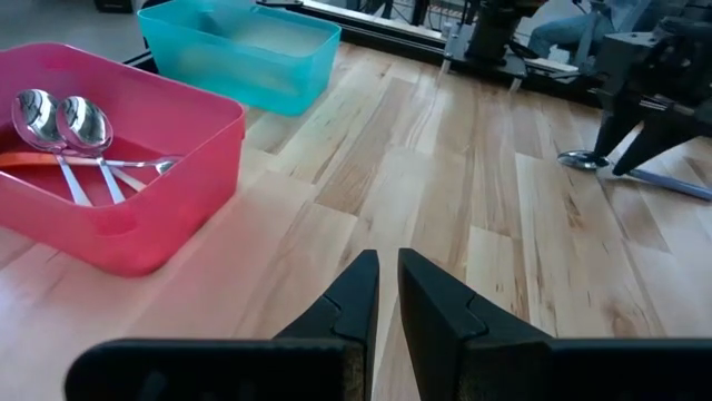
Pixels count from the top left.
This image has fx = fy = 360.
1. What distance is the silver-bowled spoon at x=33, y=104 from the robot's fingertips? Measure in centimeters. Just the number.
30.6
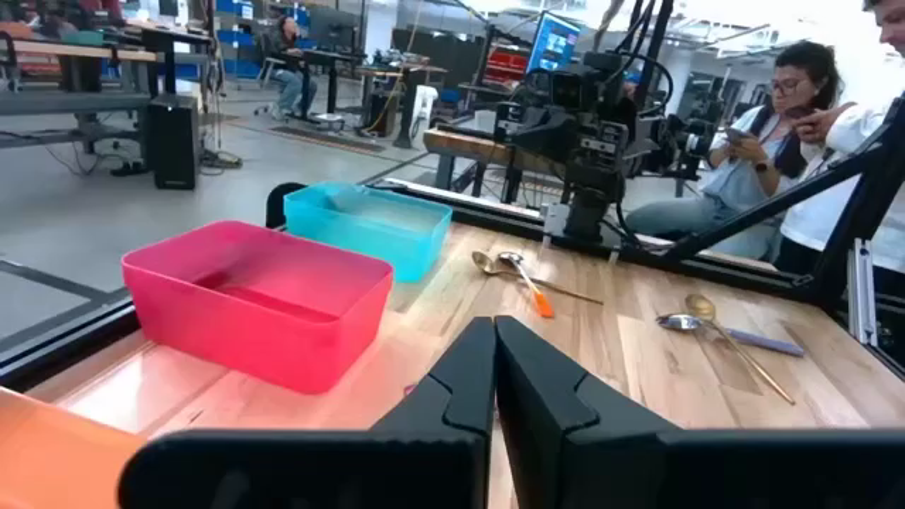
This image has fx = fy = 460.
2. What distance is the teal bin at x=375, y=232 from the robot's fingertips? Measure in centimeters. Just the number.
42.9
